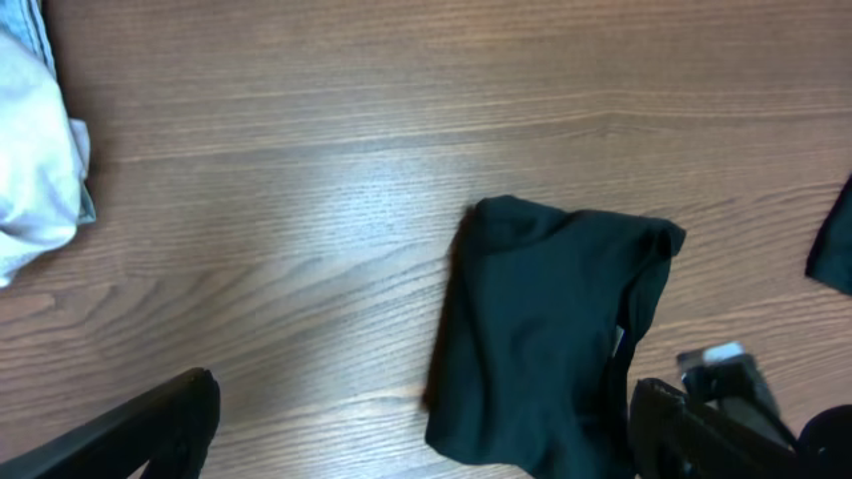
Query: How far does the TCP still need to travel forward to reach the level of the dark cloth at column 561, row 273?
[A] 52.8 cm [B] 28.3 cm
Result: [B]
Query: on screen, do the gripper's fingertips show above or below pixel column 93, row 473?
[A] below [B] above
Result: [B]
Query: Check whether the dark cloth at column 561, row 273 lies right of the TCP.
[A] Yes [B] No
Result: [A]
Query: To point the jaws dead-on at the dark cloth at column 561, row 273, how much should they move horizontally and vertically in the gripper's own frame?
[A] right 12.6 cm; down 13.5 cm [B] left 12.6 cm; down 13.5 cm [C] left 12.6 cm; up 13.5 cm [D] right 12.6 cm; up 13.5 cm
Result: [A]
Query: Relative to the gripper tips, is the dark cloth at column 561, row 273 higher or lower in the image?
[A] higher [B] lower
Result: [A]
